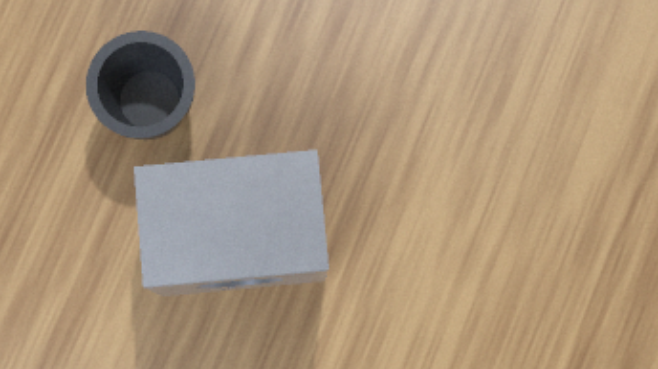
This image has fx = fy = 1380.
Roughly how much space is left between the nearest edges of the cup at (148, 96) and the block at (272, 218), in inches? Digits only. 0.6
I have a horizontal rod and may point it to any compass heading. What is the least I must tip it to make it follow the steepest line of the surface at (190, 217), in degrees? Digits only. 0
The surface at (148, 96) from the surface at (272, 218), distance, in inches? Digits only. 4.1
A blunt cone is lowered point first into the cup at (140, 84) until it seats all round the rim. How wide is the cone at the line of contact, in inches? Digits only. 1.4
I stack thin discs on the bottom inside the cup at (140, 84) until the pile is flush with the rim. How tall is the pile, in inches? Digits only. 1.4
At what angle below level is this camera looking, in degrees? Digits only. 83
